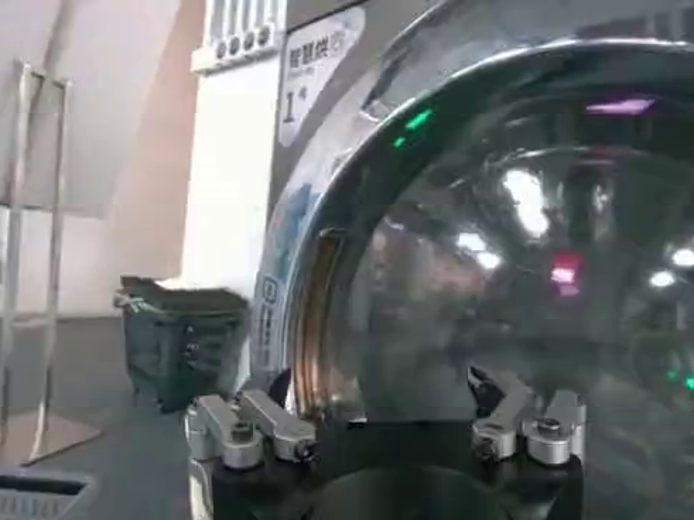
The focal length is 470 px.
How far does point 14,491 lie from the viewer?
732 millimetres

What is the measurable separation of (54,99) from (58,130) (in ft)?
0.270

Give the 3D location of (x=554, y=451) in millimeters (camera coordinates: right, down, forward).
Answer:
(55, 51, 120)

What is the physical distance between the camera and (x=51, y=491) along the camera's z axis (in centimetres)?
73.3

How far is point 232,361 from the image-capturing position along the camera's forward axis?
1584 millimetres

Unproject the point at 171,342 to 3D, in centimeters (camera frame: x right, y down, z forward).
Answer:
(-53.2, 25.2, 143.1)

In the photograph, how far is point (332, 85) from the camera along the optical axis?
0.478 metres

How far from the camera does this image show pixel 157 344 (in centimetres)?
144.5

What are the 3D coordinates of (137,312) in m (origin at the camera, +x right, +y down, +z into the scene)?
(-0.667, 0.169, 1.504)

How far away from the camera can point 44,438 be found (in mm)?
1327

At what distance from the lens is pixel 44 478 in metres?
0.737

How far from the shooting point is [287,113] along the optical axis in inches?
20.62

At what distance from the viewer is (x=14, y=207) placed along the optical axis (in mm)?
1252
